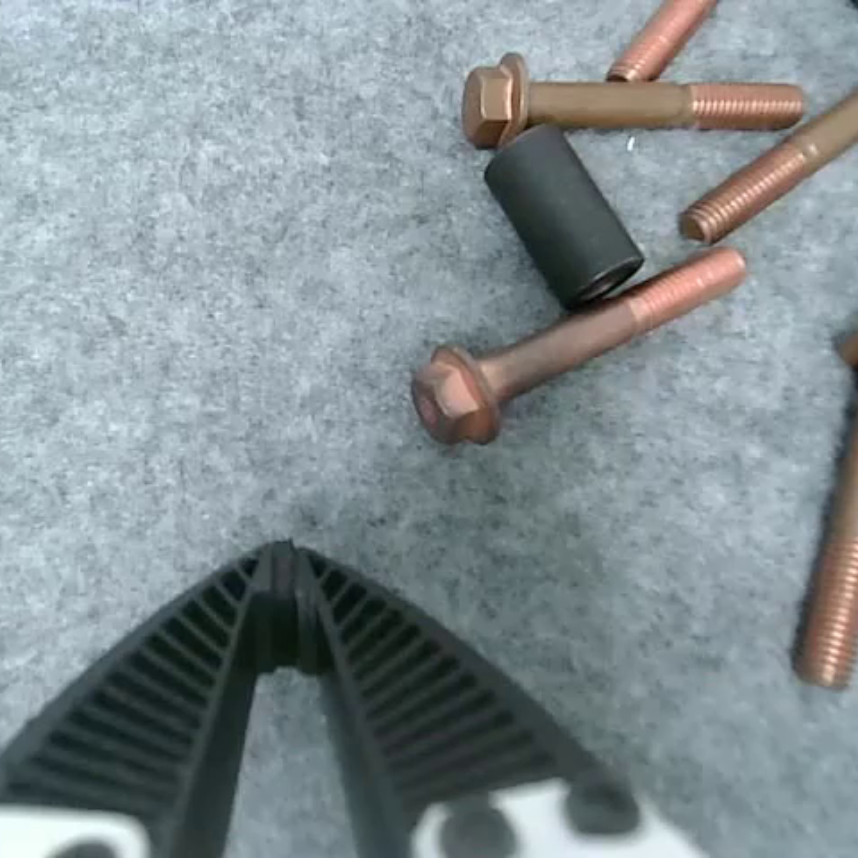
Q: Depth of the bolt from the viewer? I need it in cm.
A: 15.8
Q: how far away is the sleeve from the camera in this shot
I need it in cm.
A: 15.9
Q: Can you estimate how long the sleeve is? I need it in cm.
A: 3.6
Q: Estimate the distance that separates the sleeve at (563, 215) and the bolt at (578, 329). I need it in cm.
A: 2.3
